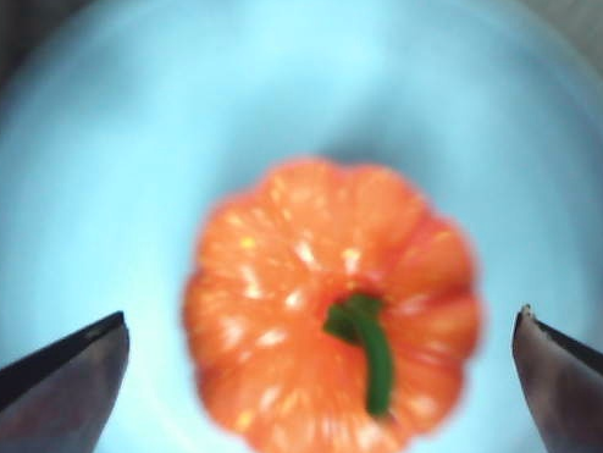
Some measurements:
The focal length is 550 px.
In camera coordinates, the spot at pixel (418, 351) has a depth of 0.12 metres.
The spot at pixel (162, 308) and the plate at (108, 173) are 0.05 metres apart.
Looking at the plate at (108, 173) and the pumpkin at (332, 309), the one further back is the plate.
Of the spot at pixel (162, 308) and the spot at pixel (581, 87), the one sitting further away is the spot at pixel (162, 308).
